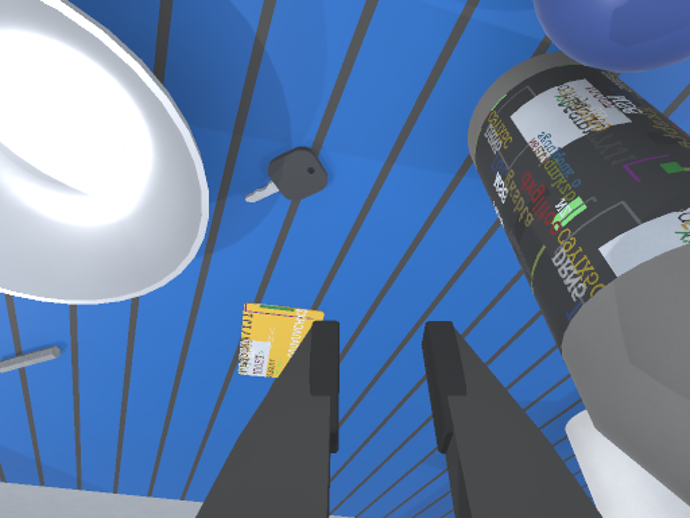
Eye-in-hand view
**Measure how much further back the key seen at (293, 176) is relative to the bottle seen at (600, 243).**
~104 mm

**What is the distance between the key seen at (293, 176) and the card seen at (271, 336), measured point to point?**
~138 mm

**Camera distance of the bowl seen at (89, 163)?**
~216 mm

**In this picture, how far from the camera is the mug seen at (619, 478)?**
~361 mm

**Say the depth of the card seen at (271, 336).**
~318 mm

